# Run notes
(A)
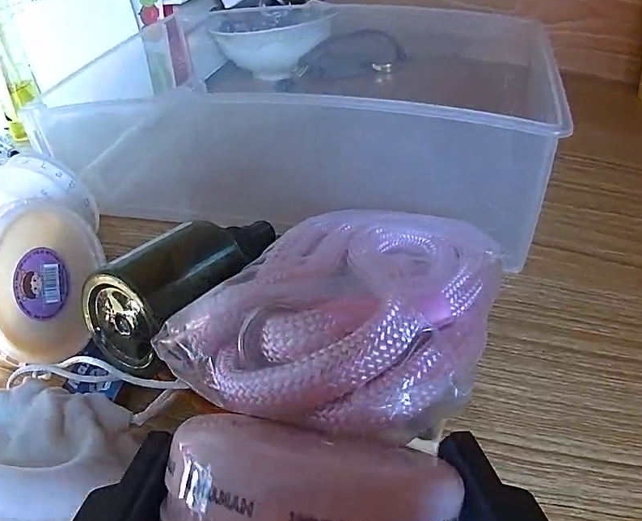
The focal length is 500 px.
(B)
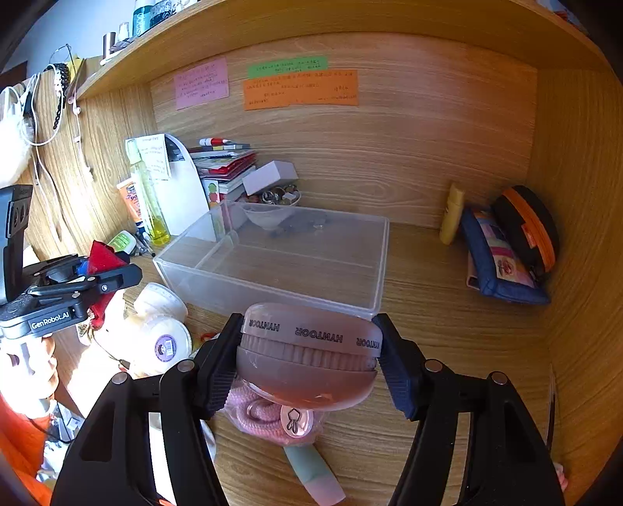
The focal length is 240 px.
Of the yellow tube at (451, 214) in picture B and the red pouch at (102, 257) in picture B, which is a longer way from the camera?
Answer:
The yellow tube.
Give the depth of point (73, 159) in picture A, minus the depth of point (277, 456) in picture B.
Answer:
3.5 in.
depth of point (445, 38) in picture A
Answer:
Approximately 11.3 in.
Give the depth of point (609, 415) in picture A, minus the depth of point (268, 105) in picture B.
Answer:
-8.4 in.
